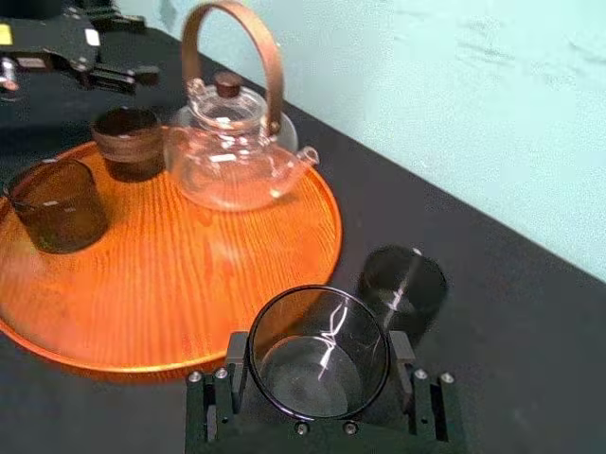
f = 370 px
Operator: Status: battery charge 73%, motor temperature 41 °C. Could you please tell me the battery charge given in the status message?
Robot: The battery charge is 73%.
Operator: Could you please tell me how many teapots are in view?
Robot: Just one teapot.
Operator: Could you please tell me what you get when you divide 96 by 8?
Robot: Dividing 96 by 8 gives 12.
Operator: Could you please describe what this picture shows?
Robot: A gripper holds a dark transparent glass on a black surface, near a round orange tray with a clear teapot and more dark glasses.
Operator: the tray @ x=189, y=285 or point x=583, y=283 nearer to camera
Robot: tray @ x=189, y=285
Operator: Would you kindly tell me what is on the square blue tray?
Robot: The tray is actually round and orange.
